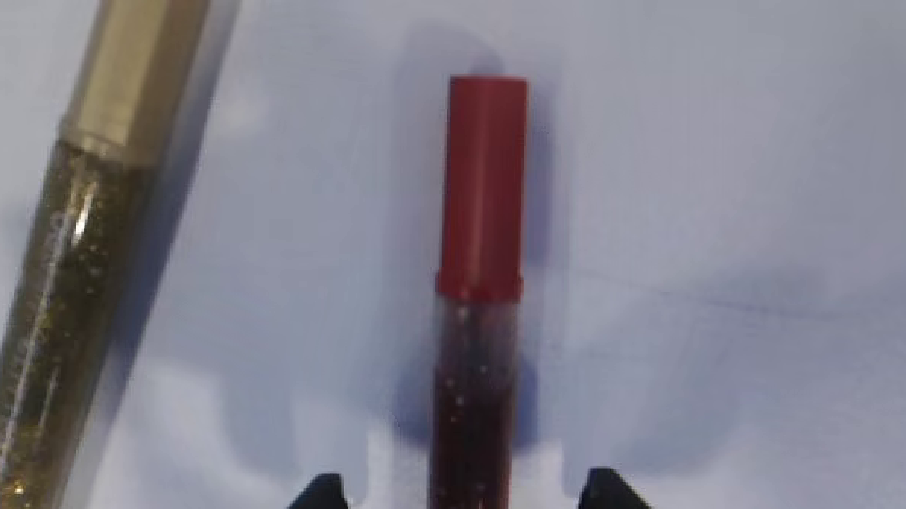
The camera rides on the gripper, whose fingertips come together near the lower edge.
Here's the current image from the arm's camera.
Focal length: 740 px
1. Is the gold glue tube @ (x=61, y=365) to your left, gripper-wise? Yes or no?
yes
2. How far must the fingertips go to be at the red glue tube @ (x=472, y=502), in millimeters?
3 millimeters.
